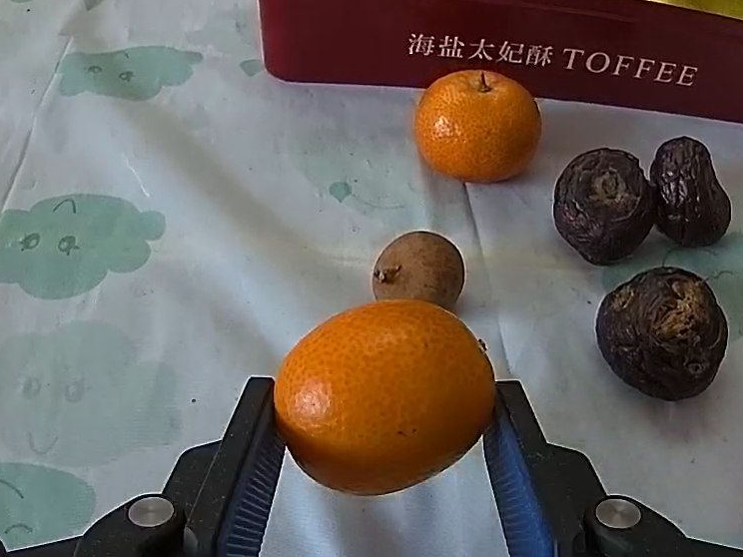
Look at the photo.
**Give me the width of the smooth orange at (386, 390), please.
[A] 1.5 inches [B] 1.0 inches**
[A]

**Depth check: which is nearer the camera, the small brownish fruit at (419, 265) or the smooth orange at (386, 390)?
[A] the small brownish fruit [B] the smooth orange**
[B]

